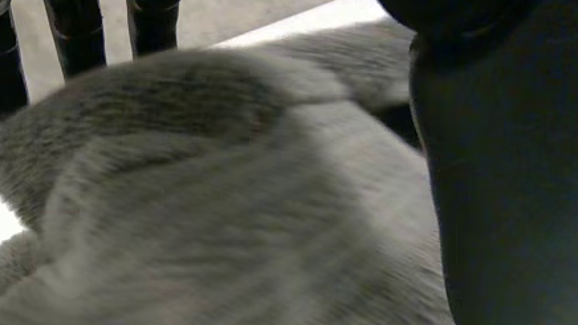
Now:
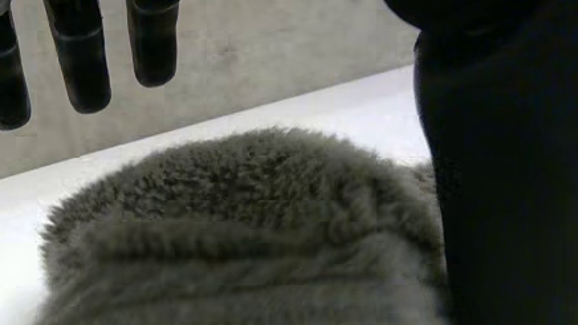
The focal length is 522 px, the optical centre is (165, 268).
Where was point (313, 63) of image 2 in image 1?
[232, 9]
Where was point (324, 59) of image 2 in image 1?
[242, 5]
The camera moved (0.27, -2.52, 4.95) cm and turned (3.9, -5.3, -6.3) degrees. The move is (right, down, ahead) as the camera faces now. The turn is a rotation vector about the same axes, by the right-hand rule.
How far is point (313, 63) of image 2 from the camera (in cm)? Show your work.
Same point in image 1: (232, 9)
Lens distortion: small
With the camera's turn undone = (232, 9) rotated by (-3.9, 5.3, 6.3) degrees = (305, 59)
Parallax in x = 305 - 313 = -8 px, too small to triangulate
Estimated depth ≈ 69.1 cm
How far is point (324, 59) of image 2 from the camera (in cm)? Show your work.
Same point in image 1: (242, 5)
Lens distortion: small
With the camera's turn undone = (242, 5) rotated by (-3.9, 5.3, 6.3) degrees = (315, 56)
Parallax in x = 315 - 324 = -9 px, too small to triangulate
Estimated depth ≈ 69.4 cm
